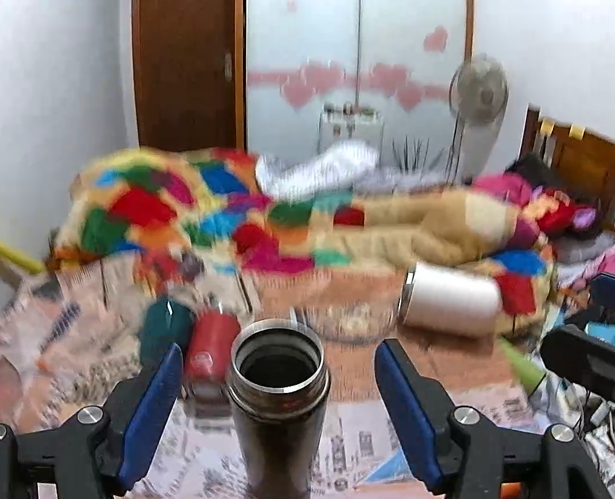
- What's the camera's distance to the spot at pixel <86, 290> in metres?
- 0.657m
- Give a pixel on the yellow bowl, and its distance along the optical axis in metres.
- I don't see any yellow bowl in this image.
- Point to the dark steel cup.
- <279, 420>
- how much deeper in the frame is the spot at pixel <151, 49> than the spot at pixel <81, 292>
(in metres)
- 1.604m
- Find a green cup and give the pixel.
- <164, 328>
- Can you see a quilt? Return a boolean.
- True
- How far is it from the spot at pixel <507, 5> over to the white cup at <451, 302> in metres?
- 2.050m
